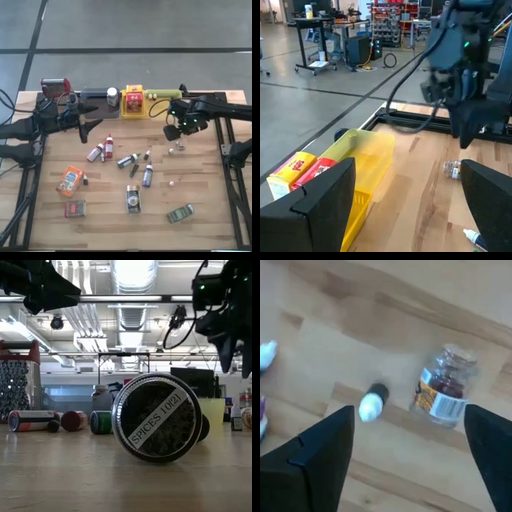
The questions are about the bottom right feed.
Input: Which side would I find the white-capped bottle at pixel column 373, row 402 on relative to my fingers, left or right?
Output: left
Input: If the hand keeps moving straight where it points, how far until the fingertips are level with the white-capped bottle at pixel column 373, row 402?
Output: about 7.2 cm
